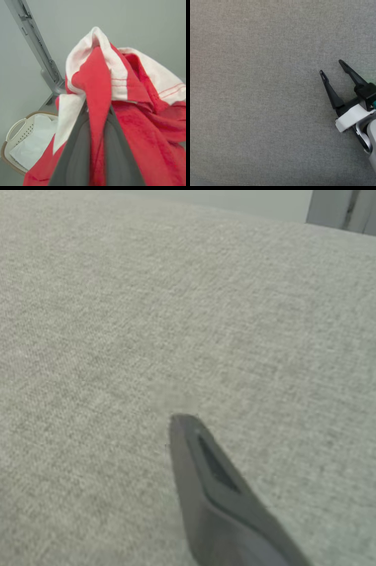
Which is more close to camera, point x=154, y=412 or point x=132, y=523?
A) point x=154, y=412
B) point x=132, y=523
B
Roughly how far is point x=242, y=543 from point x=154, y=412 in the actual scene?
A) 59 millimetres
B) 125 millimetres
A
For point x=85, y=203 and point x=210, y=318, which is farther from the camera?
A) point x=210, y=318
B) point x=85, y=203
B
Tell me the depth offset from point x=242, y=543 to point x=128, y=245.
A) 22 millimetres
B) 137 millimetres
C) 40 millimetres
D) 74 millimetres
B
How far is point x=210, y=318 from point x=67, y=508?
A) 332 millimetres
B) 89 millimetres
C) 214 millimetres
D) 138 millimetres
B
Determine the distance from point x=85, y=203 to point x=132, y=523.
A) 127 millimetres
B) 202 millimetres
B
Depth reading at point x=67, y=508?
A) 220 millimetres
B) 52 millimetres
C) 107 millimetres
C
